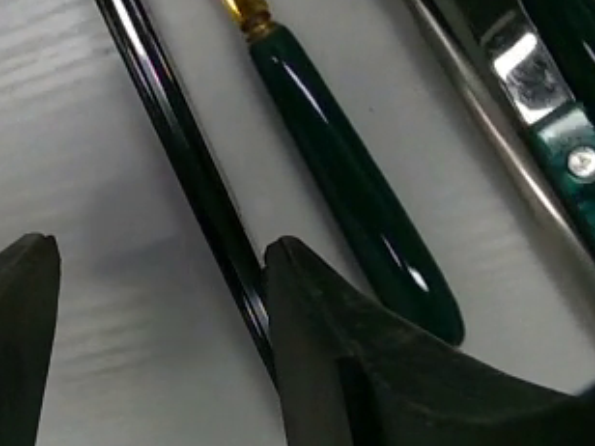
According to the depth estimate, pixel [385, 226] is 165 millimetres from the camera.
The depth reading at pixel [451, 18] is 154 millimetres.
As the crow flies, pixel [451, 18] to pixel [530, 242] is 54 millimetres.
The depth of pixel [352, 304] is 106 millimetres.
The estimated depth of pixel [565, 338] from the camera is 183 millimetres.
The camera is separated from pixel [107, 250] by 168 millimetres.
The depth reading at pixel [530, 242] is 176 millimetres.
